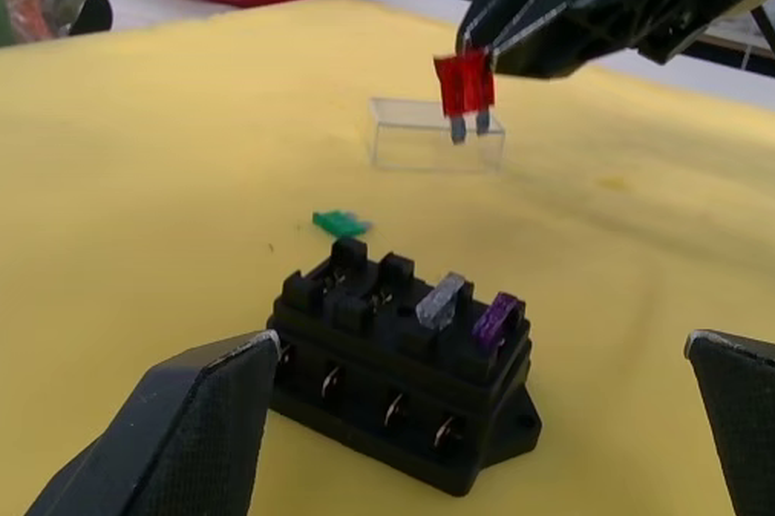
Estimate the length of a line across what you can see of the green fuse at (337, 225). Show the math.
Real size ≈ 2.2 cm
Edges: (316, 225), (371, 225)
Apparent size = 371 - 316 = 55 px
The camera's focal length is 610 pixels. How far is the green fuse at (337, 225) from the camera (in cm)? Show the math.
Distance = focal length * real size / apparent size = 610 * 2.2 / 55 = 24.4 cm
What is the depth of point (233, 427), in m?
0.082
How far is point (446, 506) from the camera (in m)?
0.144
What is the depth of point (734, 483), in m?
0.088
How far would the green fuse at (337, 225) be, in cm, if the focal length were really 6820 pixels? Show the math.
Distance = focal length * real size / apparent size = 6820 * 2.2 / 55 = 272.8 cm
